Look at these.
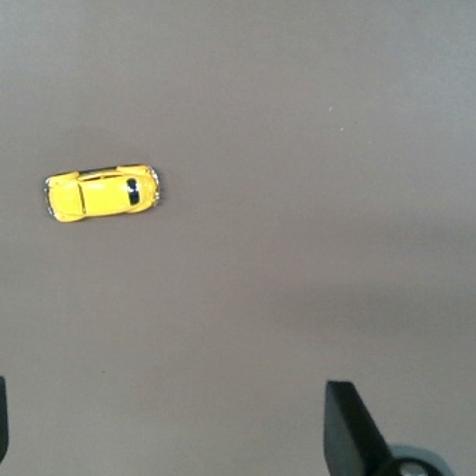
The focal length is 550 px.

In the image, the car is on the left.
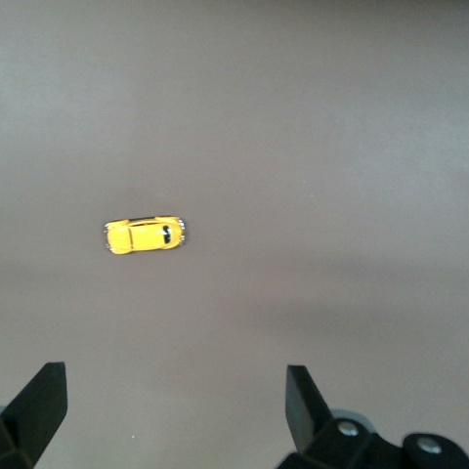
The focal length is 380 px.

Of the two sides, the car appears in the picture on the left.
